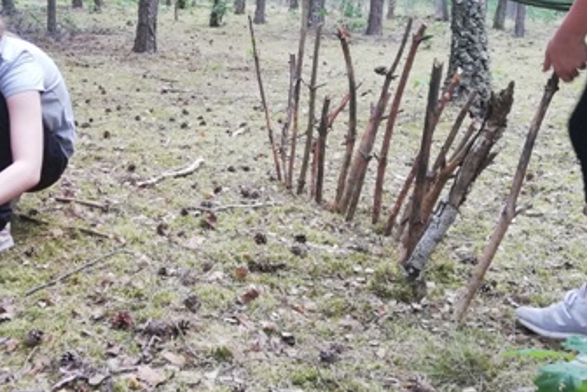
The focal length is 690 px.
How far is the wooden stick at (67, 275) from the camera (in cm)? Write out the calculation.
Edge pixels: (24, 296), (122, 249)
Physical size ≈ 39.7 cm
Size in the image = √((122 - 24)² + (296 - 249)²) = 109 px
Depth = focal length · physical size / size in the image = 690 · 39.7 / 109 = 251.3 cm
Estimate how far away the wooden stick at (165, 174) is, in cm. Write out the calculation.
Edge pixels: (137, 187), (204, 160)
Physical size ≈ 40.4 cm
Size in the image = √((204 - 137)² + (187 - 160)²) = 72 px
Depth = focal length · physical size / size in the image = 690 · 40.4 / 72 = 387.2 cm
